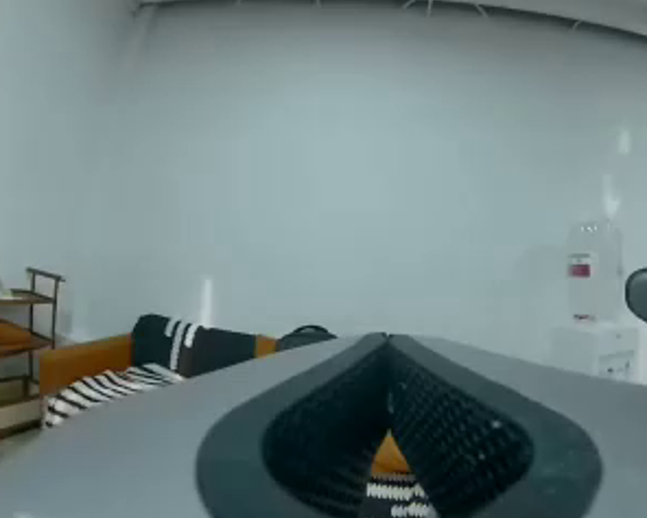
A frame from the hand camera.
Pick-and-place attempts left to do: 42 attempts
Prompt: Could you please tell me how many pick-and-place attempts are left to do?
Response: There are 42 attempts left to do.

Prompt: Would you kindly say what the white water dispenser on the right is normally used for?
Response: It is normally used for serving drinking water.

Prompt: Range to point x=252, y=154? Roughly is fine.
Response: It's about 1.8 m away.

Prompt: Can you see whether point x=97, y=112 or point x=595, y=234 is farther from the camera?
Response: I think point x=97, y=112.

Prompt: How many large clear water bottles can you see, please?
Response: One bottle

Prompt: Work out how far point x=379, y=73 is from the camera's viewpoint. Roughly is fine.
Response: 1.7 m or so.

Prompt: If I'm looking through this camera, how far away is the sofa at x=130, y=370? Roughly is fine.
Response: Roughly 1.7 m.

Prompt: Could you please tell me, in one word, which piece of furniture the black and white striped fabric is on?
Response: Sofa

